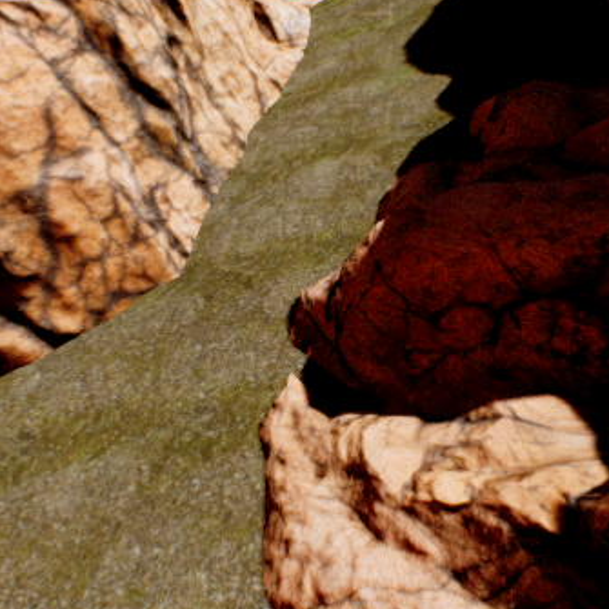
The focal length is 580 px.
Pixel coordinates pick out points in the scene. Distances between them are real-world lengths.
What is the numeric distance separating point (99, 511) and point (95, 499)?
226mm

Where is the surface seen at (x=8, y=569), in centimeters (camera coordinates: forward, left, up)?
(747, 359, -325)

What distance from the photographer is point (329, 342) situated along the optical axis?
7.96 metres

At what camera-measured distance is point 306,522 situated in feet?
20.2

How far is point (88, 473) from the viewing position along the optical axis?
26.6 ft

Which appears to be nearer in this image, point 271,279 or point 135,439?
point 135,439

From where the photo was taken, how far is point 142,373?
914 cm

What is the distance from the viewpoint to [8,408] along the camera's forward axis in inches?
383

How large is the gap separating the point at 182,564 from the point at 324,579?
1.82 meters

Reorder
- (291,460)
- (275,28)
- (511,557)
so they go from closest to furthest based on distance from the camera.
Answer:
(511,557), (291,460), (275,28)

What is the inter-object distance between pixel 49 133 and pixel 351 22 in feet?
32.4

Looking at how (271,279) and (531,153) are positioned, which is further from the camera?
(271,279)

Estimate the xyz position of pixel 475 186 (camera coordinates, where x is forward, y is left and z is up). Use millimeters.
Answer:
(7581, -2304, 1573)

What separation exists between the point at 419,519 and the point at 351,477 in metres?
0.98

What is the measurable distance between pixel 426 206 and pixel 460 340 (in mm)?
1904

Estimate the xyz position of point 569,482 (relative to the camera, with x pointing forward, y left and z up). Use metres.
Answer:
(4.98, -2.36, -1.57)

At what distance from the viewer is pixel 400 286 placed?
23.4ft

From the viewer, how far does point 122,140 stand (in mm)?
10950

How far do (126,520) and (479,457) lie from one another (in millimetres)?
4347

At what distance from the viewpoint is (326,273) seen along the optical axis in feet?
30.0

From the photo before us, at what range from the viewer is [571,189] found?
6544mm

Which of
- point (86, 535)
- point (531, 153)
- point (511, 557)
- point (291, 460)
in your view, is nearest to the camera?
point (511, 557)

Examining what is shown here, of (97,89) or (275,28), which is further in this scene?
(275,28)
